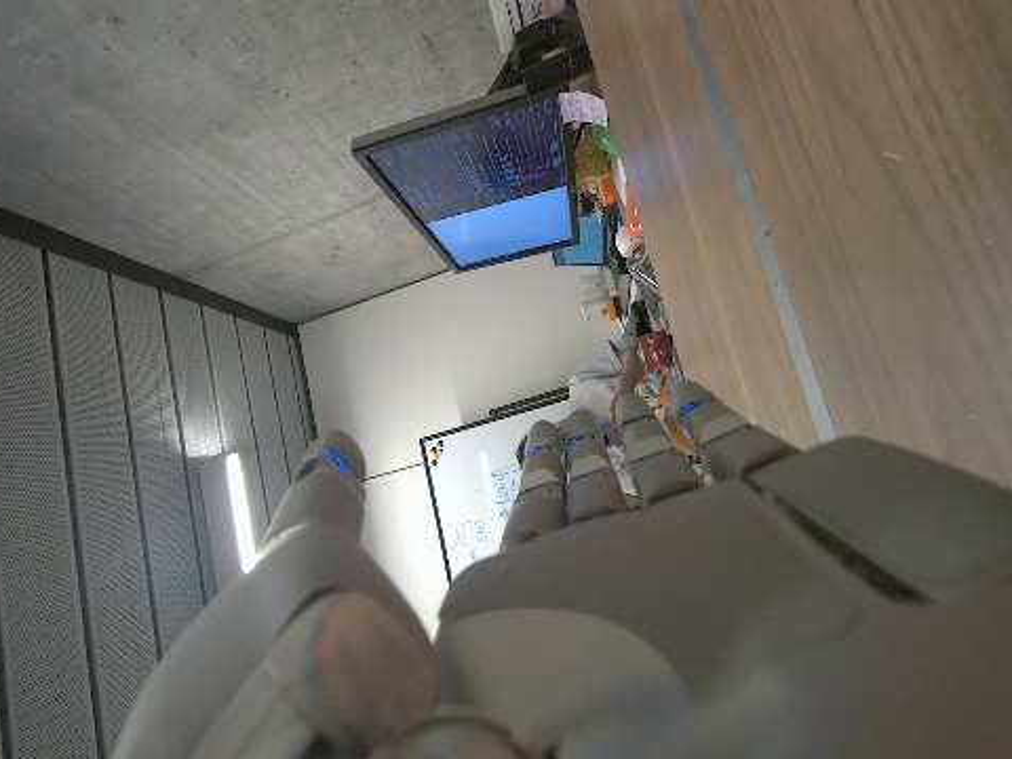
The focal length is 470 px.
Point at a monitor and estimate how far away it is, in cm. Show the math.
Position in the image: (479, 178)
Opposite edges: (400, 205), (573, 158)
Apparent size = sqrt((573 - 400)^2 + (205 - 158)^2) = 179 px
Real size: about 36.3 cm
Distance from the camera = focal length * real size / apparent size = 470 * 36.3 / 179 = 95.3 cm
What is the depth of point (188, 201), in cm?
151.0
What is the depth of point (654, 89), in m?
0.37
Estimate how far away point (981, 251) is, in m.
0.13
